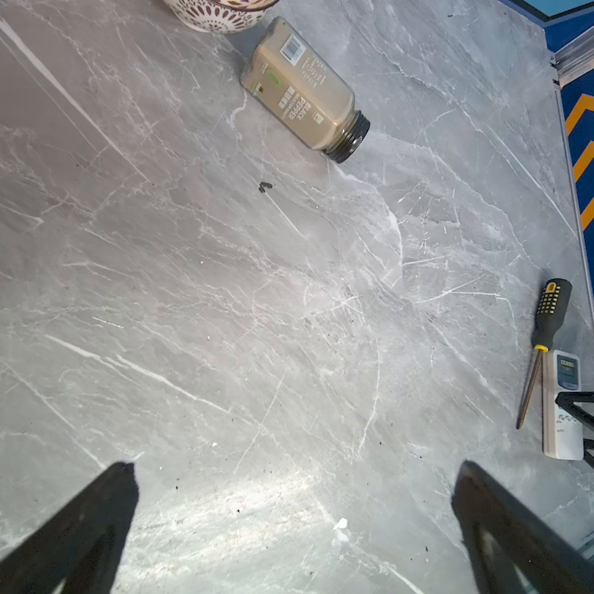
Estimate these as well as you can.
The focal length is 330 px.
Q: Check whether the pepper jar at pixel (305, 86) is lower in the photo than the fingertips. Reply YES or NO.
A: NO
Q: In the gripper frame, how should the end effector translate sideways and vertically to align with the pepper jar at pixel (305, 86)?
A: right by 11 millimetres, then up by 105 millimetres
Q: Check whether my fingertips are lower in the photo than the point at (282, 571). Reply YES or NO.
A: NO
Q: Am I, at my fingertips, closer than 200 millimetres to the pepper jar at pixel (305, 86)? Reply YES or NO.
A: NO
